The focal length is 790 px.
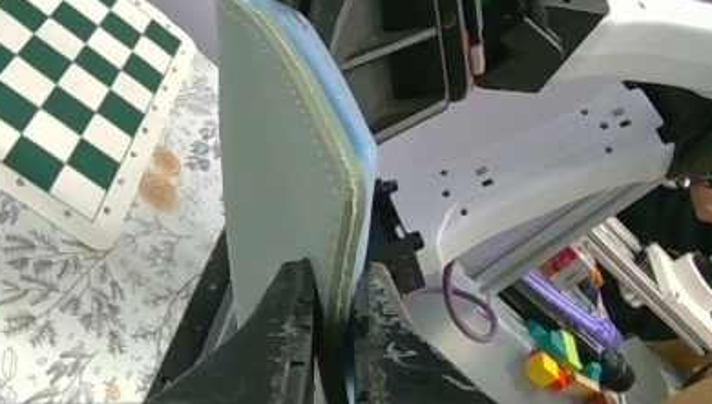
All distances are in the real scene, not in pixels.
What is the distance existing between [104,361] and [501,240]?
0.558 meters

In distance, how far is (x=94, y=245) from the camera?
54.8 centimetres

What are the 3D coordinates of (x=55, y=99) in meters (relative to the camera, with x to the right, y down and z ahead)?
(-0.235, -0.080, 0.607)

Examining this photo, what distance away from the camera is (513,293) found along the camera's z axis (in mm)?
995

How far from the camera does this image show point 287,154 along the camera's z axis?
138 mm

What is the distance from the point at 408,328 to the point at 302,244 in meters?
0.037

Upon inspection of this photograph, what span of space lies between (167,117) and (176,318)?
0.214 m

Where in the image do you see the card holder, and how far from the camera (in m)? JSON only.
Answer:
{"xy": [287, 145], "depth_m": 0.137}

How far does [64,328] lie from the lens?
0.490 m

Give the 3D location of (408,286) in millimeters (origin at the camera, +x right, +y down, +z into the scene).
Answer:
(37, 59, 561)

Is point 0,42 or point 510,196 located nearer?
point 510,196

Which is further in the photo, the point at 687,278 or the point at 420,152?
the point at 687,278

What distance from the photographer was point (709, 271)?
1.457 meters

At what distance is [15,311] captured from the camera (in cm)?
47.1

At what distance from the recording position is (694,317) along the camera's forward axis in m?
1.451

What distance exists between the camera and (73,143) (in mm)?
593

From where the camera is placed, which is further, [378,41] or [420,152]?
[420,152]

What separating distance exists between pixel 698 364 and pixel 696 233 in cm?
272.2
